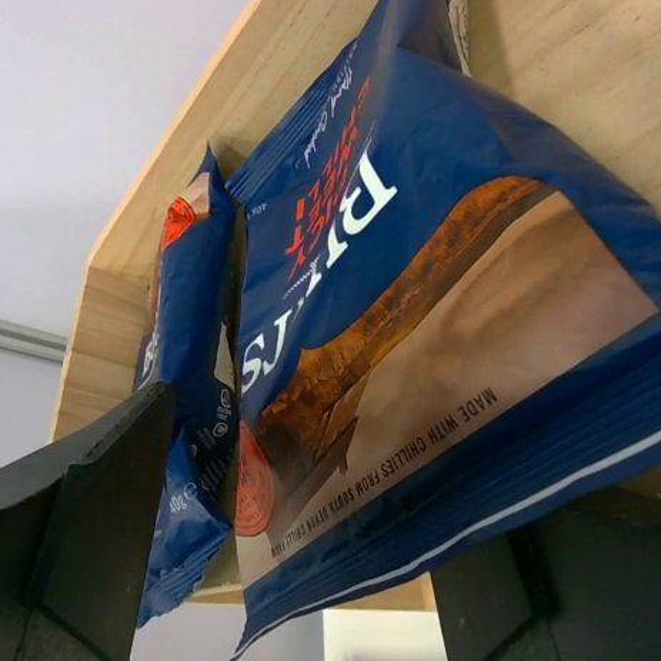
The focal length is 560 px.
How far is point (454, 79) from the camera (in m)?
0.117
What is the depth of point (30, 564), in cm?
7.1
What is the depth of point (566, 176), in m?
0.084
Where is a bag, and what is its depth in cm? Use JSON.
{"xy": [186, 353], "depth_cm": 21.3}
